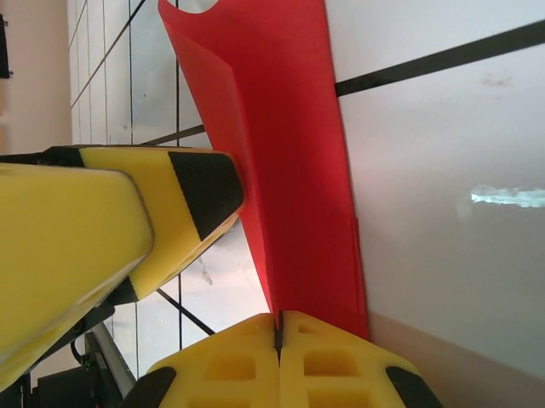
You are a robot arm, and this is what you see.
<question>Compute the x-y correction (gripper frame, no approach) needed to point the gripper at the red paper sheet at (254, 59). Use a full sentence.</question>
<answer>In the tool frame, pointing the fingers straight at the red paper sheet at (254, 59) calls for a shift of 0.8 centimeters left and 6.7 centimeters up.</answer>
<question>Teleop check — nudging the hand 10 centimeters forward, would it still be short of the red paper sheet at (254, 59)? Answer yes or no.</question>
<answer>no</answer>
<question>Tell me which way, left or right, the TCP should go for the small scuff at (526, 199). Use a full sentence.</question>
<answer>Measured against the claw, the small scuff at (526, 199) lies right.</answer>
